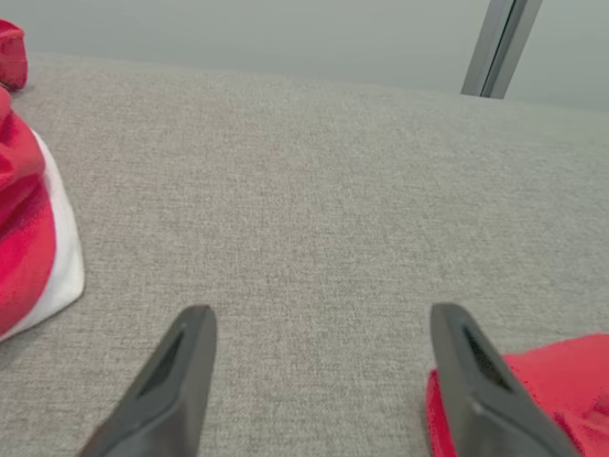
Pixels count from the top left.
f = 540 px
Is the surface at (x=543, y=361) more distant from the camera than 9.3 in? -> no
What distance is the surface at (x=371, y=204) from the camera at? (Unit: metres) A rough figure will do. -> It's 0.25 m away.
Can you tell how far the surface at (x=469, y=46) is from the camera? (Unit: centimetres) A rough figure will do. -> That's 70 cm.
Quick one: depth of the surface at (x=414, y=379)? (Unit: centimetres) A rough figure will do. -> The depth is 17 cm.
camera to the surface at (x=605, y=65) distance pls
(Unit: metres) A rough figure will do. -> It's about 0.73 m away.
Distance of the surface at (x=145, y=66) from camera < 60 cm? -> yes
